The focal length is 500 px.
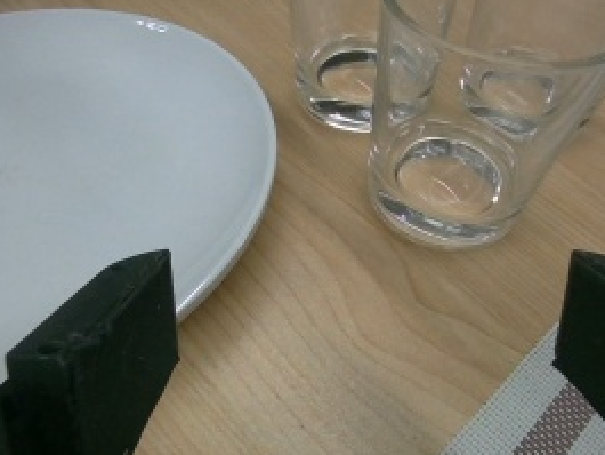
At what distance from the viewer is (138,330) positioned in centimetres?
7.8

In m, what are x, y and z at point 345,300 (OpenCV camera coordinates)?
(0.016, 0.026, 0.174)

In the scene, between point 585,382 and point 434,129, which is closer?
point 585,382

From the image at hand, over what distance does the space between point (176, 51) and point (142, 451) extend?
0.17 metres

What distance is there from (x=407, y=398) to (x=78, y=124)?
0.584ft

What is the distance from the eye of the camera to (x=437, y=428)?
0.15 metres

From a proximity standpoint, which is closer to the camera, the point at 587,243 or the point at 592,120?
the point at 587,243

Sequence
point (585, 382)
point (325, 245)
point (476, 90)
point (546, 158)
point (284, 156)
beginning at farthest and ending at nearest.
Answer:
point (284, 156)
point (325, 245)
point (546, 158)
point (476, 90)
point (585, 382)

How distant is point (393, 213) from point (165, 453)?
0.11m

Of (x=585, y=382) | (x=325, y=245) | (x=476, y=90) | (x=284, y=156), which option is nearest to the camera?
(x=585, y=382)

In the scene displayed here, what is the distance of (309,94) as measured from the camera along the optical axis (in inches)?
9.07

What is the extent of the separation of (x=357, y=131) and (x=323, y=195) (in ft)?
0.14

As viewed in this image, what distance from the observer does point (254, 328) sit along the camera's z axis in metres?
0.17

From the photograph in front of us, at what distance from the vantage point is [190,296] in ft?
0.48

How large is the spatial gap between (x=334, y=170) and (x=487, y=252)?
7.2cm

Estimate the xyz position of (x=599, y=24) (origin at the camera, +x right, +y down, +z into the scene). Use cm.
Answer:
(9.4, -6.5, 15.5)

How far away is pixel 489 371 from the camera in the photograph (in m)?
0.16

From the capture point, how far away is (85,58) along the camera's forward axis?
0.24m

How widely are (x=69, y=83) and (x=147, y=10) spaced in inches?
3.35

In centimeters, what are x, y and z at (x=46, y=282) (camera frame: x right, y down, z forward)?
(-8.7, 1.9, 17.1)

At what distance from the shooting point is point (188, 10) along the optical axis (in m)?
0.30

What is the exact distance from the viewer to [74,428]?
0.205 feet
